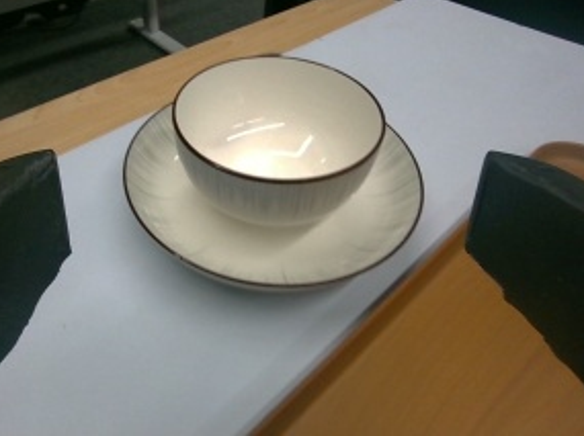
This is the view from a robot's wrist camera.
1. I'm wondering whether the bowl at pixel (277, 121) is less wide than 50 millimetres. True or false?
false
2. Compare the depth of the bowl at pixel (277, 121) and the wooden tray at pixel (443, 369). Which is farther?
The bowl is further.
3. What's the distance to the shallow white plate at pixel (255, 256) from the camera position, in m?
The depth is 0.253 metres.
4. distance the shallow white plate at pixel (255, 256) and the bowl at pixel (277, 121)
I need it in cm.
Just about 9.7 centimetres.
